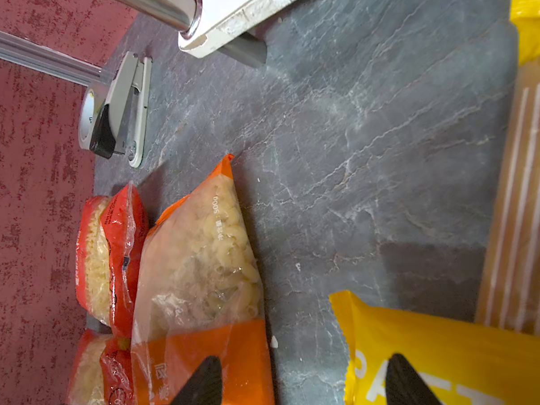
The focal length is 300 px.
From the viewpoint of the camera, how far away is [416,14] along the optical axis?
0.546 feet

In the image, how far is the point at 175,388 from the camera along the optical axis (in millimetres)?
238

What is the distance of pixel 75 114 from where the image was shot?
2.319 ft

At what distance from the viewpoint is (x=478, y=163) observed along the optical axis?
137 millimetres

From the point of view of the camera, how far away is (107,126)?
434 mm

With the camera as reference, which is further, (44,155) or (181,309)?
(44,155)

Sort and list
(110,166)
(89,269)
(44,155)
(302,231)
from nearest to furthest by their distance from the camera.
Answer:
(302,231) → (89,269) → (110,166) → (44,155)

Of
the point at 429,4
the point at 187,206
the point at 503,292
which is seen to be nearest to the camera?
the point at 503,292

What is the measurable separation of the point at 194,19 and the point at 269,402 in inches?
10.10

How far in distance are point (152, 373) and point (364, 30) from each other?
0.294 metres

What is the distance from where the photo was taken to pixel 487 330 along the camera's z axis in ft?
0.333

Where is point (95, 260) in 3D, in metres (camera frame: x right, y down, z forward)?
(-0.236, 0.074, 0.440)

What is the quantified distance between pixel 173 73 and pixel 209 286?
11.25 inches

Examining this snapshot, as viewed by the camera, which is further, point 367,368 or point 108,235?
point 108,235

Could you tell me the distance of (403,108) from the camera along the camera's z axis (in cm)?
16.7

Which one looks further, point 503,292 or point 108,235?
point 108,235

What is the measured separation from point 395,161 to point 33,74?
78.0 cm

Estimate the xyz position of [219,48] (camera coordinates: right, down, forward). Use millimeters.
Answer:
(-39, -115, 245)

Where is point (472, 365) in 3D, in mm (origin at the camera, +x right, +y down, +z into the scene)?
(68, 51, 94)

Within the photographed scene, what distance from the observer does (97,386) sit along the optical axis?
372mm

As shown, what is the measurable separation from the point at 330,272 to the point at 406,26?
0.148m

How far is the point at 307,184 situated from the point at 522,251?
0.442 ft

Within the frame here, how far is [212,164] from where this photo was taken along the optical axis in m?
0.317
